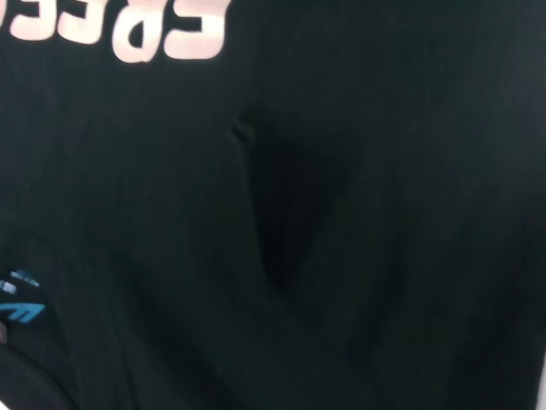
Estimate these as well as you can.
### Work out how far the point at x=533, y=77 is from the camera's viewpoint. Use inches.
8.3

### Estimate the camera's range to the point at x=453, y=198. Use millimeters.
214

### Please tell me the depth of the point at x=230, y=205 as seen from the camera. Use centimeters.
25.7

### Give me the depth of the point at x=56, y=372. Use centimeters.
27.9

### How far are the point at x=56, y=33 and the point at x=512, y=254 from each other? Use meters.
0.269

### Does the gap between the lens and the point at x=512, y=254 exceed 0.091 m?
Yes.

